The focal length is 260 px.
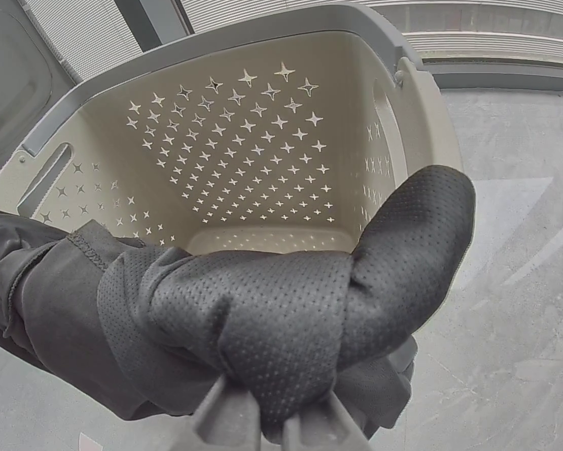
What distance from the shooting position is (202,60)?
237mm

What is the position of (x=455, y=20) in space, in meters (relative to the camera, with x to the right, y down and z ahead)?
(0.465, -0.520, 0.495)

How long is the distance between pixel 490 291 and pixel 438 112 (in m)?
0.403

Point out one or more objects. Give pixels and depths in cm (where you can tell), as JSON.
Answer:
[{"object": "basket", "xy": [254, 129], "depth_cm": 30.4}, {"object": "cloth", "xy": [234, 312]}]

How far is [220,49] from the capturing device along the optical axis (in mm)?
226

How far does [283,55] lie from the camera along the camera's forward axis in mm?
223

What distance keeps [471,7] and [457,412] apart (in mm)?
855

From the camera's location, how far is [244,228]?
1.598 feet

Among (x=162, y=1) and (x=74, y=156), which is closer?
(x=74, y=156)

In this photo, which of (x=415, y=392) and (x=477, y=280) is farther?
(x=477, y=280)

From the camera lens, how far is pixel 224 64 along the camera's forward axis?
239mm

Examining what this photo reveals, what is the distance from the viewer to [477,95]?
57.4cm

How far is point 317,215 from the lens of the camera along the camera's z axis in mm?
423

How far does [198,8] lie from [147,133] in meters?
0.501

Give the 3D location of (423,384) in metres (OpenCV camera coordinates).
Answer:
(0.195, 0.219, 0.311)

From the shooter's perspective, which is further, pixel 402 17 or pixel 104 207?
pixel 402 17

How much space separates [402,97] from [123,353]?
0.171m

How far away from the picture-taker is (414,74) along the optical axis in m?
0.097
